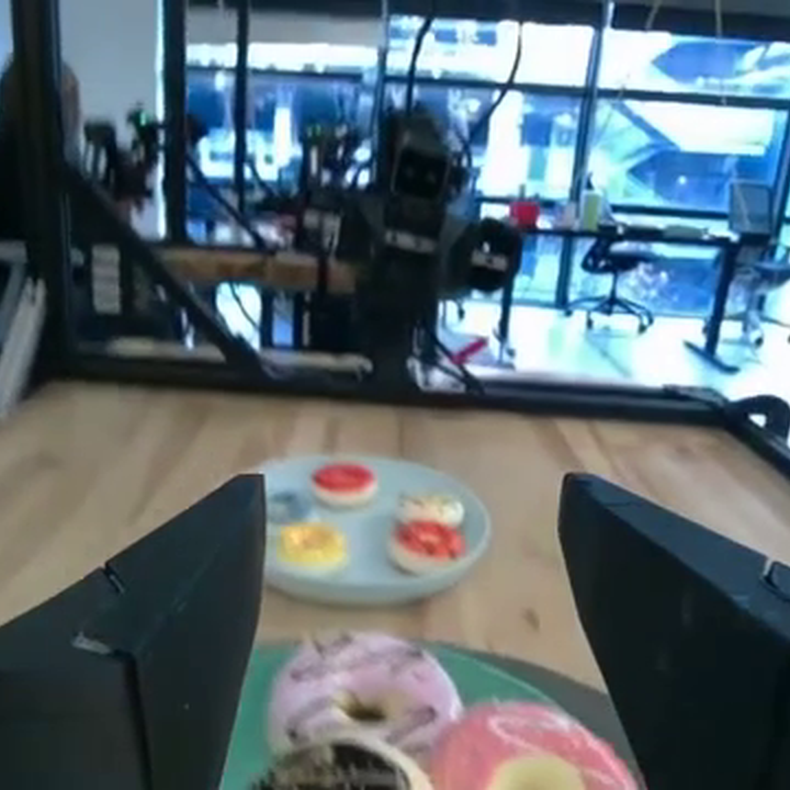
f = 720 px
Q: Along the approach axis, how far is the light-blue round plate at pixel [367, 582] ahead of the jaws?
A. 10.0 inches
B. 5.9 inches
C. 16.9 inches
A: A. 10.0 inches
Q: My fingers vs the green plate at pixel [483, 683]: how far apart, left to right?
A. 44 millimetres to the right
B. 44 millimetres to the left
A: A. 44 millimetres to the right
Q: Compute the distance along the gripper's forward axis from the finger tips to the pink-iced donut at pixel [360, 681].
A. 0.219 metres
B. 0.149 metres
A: B. 0.149 metres
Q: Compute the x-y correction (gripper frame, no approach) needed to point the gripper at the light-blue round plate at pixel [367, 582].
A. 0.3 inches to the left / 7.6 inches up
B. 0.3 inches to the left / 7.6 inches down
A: B. 0.3 inches to the left / 7.6 inches down
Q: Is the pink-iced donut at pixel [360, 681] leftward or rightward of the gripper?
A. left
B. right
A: A. left
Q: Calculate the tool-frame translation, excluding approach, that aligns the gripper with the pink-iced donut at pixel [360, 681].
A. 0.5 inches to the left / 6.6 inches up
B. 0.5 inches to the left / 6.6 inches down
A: B. 0.5 inches to the left / 6.6 inches down
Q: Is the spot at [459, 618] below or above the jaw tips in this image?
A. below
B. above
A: A. below
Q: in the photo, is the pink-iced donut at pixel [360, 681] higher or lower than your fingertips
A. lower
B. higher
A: A. lower
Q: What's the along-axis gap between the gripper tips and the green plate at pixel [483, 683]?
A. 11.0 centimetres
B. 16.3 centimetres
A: B. 16.3 centimetres
